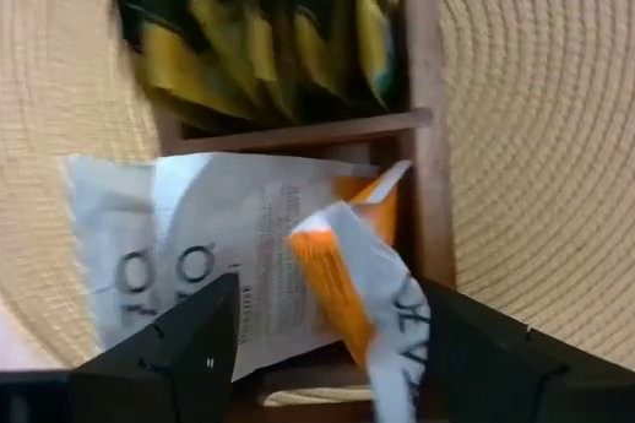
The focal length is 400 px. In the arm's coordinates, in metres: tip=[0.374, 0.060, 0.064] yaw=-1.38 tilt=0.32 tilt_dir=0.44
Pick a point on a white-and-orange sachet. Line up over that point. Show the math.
White-and-orange sachet: pixel (365, 288)
Going straight down, the gripper lands at: (331, 293)
Error right in the image: about 0.008 m
Error up in the image: about 0.005 m
Image right, in the arm's axes = (cos(yaw), sin(yaw)) = (cos(-1.38), sin(-1.38)) = (0.190, -0.982)
Image up, in the arm's axes = (-sin(yaw), cos(yaw)) = (0.982, 0.190)
Move = error right * image right + error up * image up = 0.008 * (0.190, -0.982) + 0.005 * (0.982, 0.190) = (0.006, -0.007) m
New position = tip + move = (0.374, 0.060) + (0.006, -0.007) = (0.380, 0.053) m
Distance to move = sqrt(0.006^2 + (-0.007)^2) = 0.009 m
Already lined up (within 0.02 m)? 0.009 < 0.02, so yes
